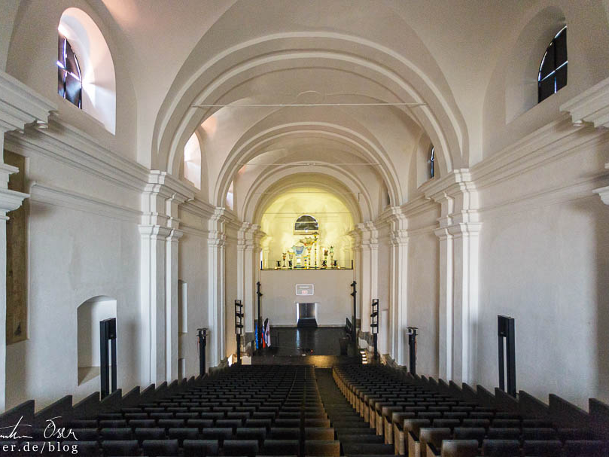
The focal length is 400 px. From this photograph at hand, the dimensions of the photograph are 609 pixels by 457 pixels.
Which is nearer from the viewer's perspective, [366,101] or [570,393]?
[570,393]

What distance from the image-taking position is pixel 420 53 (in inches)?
290

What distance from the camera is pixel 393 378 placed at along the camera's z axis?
984 centimetres

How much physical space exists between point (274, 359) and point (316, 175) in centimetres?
1064

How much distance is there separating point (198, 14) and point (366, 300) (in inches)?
641

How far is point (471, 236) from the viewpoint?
7.83 m

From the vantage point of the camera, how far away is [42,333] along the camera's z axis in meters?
4.72

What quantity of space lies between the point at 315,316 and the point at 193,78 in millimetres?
20750

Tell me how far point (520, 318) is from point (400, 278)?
706 cm

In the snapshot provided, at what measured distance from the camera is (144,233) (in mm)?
7697

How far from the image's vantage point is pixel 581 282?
187 inches

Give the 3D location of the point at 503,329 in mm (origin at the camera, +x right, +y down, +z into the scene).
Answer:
(2787, 1408, 5553)

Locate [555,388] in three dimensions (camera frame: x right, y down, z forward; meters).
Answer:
(3.30, 2.10, 5.20)

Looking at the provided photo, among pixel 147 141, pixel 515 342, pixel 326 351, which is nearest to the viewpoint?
pixel 515 342

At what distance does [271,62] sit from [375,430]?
7.28 m

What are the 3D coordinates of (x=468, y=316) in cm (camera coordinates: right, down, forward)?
(322, 173, 782)

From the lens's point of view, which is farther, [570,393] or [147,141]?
[147,141]

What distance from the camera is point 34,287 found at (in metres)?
4.62

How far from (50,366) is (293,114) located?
32.5ft

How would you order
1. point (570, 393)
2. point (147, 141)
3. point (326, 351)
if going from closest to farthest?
point (570, 393)
point (147, 141)
point (326, 351)

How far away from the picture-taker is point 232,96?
971 centimetres

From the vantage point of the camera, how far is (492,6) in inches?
246
